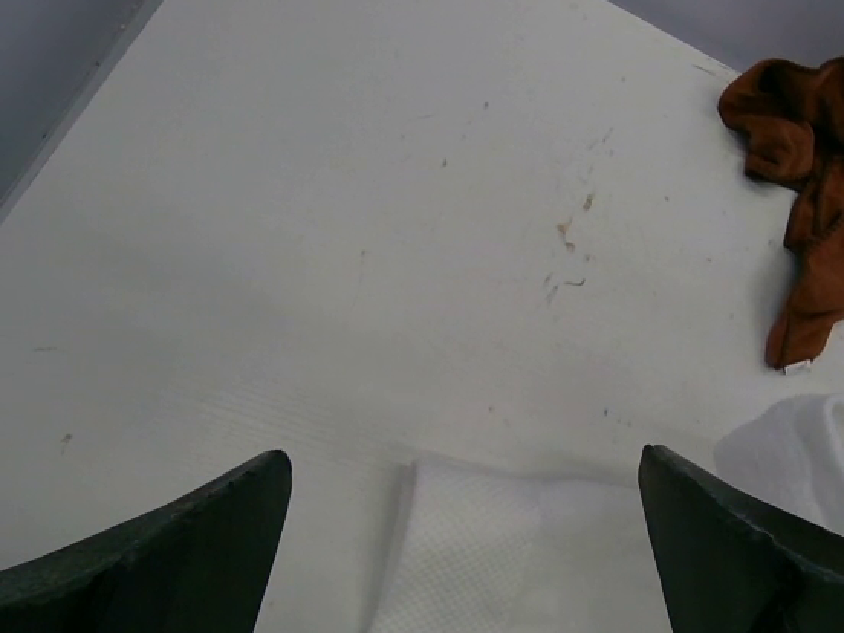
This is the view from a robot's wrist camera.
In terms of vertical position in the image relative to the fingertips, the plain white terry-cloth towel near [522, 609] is further down.
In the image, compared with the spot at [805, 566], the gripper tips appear higher.
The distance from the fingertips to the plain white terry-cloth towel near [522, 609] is 219 millimetres.
